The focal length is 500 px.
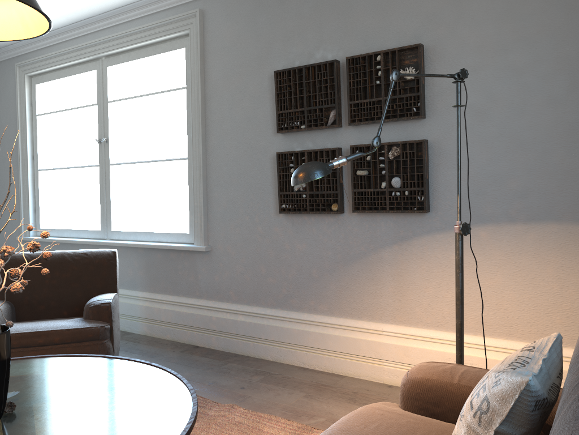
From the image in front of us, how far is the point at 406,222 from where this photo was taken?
9.74 ft

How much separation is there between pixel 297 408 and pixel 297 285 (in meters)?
0.91

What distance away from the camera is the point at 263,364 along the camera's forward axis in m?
3.42

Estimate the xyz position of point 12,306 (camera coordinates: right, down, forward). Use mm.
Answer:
(-1771, 590, 3208)

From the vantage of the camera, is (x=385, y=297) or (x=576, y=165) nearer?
(x=576, y=165)

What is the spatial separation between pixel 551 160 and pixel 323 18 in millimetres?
1638

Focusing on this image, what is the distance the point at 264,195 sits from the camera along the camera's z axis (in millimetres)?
3530

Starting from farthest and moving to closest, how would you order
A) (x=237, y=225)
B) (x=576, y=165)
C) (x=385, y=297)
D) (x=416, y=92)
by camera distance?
1. (x=237, y=225)
2. (x=385, y=297)
3. (x=416, y=92)
4. (x=576, y=165)

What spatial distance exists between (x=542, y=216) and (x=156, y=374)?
201cm

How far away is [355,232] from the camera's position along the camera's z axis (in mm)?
3152

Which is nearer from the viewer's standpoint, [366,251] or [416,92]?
[416,92]

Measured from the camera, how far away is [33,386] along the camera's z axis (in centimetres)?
175

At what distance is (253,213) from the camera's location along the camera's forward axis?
359 cm

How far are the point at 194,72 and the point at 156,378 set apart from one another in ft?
8.63

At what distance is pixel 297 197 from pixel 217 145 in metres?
0.83

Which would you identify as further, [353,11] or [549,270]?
[353,11]

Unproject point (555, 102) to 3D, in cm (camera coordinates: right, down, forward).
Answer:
(134, -56, 252)

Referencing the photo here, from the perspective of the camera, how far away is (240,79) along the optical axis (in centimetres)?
361

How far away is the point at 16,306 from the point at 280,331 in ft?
5.67

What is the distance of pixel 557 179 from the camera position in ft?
8.28

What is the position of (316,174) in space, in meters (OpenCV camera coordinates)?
(0.10, -0.14, 1.75)

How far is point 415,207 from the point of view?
115 inches

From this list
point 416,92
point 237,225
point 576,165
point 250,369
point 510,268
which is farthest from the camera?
point 237,225
